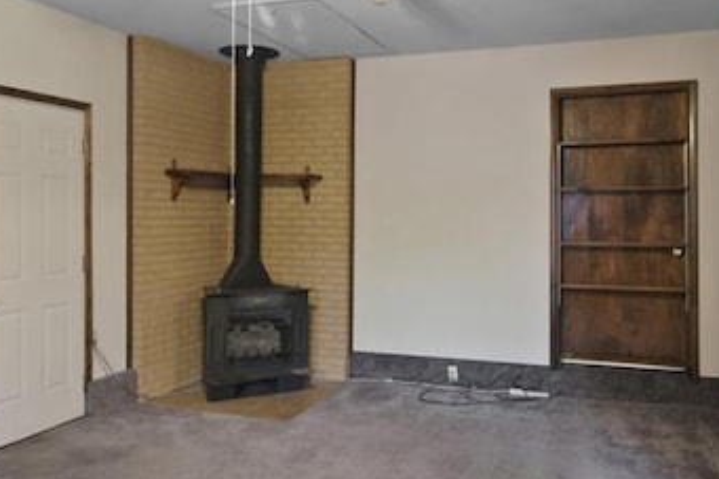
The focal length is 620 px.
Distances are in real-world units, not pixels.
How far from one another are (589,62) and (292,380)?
336 centimetres

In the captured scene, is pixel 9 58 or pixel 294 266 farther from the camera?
pixel 294 266

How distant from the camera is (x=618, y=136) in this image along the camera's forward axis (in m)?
4.66

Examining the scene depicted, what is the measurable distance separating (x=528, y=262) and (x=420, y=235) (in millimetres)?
876

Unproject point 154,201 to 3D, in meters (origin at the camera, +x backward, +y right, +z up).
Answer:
(-4.72, -1.54, 0.30)

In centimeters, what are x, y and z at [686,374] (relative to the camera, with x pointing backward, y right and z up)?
(-442, 232, -95)

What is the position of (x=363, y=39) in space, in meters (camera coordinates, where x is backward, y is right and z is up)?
(-4.57, 0.03, 1.50)

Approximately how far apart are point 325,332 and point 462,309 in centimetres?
118

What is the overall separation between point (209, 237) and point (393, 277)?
1.61m

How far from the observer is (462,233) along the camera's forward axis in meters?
4.93

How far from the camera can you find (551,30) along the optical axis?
14.1ft

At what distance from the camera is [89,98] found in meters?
4.20

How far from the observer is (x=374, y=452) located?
11.9ft

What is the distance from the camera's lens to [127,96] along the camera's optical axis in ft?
14.8

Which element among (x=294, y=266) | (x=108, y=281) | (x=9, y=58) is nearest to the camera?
(x=9, y=58)

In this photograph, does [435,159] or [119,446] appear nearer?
[119,446]

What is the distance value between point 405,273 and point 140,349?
2.09 metres

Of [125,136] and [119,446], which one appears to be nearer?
[119,446]

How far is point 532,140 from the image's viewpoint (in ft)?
15.5

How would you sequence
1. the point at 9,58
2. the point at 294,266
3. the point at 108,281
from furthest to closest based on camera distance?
the point at 294,266 → the point at 108,281 → the point at 9,58

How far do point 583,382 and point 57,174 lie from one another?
12.9 feet

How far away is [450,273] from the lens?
4981 mm

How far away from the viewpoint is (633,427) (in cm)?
400
